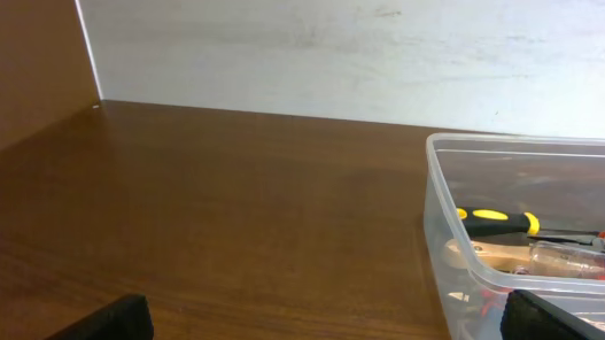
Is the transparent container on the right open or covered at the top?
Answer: The transparent container is open at the top.
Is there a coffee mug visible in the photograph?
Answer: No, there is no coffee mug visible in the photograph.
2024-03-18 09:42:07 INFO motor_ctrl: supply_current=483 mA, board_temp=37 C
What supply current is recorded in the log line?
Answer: The recorded supply current is 483 mA.
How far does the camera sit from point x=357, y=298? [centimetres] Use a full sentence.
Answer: The estimated depth of point x=357, y=298 from the camera is 31.1 centimetres.
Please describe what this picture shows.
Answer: The picture shows a dark brown wooden surface before a whitish backdrop, with a clear plastic bin holding hand tools at the right and dark gripper tips at the lower edge.
